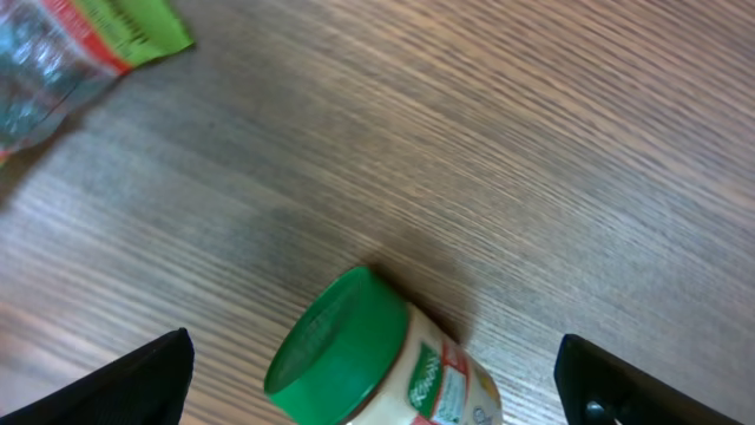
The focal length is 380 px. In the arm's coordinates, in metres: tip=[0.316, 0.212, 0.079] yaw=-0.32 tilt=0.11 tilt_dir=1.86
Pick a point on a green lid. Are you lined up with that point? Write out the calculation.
Green lid: pixel (339, 350)
Spot straight below the gripper: (386, 223)
Offset right in the image ≈ -0.013 m
Offset up in the image ≈ -0.019 m
Image right, in the arm's axes = (cos(yaw), sin(yaw)) = (cos(-0.32), sin(-0.32)) = (0.949, -0.315)
Image up, in the arm's axes = (-sin(yaw), cos(yaw)) = (0.315, 0.949)
Move = offset right · image right + offset up · image up = -0.013 · (0.949, -0.315) + (-0.019) · (0.315, 0.949) = (-0.018, -0.014) m
Goal = tip + move = (0.316, 0.212) + (-0.018, -0.014) = (0.298, 0.198) m
Distance to move = √((-0.018)² + (-0.014)²) = 0.023 m
Lined up (within 0.02 m)? 0.023 ≥ 0.02, so no
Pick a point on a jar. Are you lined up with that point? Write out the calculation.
Jar: pixel (371, 367)
Spot straight below the gripper: (386, 223)
Offset right in the image ≈ -0.002 m
Offset up in the image ≈ -0.023 m
Image right, in the arm's axes = (cos(yaw), sin(yaw)) = (cos(-0.32), sin(-0.32)) = (0.949, -0.315)
Image up, in the arm's axes = (-sin(yaw), cos(yaw)) = (0.315, 0.949)
Move = offset right · image right + offset up · image up = -0.002 · (0.949, -0.315) + (-0.023) · (0.315, 0.949) = (-0.009, -0.021) m
Goal = tip + move = (0.316, 0.212) + (-0.009, -0.021) = (0.307, 0.191) m
Distance to move = √((-0.009)² + (-0.021)²) = 0.023 m
Lined up (within 0.02 m)? 0.023 ≥ 0.02, so no
